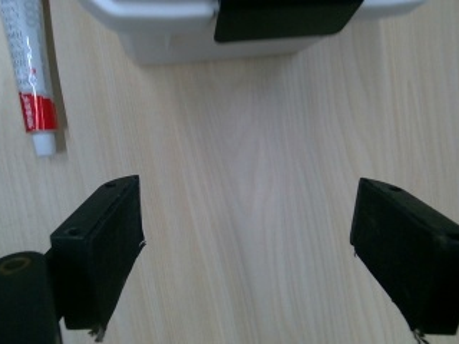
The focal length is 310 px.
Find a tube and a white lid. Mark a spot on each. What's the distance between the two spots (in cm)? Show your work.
Tube: pixel (32, 33), depth: about 22.2 cm
White lid: pixel (45, 139), depth: about 22.8 cm
Gap across the image: about 7.6 cm
Depth gap = 22.8 - 22.2 = 0.6 cm
Straight-line distance = sqrt(gap across the image^2 + depth gap^2) = sqrt(7.6^2 + 0.6^2) = 7.6 cm
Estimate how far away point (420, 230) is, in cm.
7.1
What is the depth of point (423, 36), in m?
0.305
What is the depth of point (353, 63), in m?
0.292
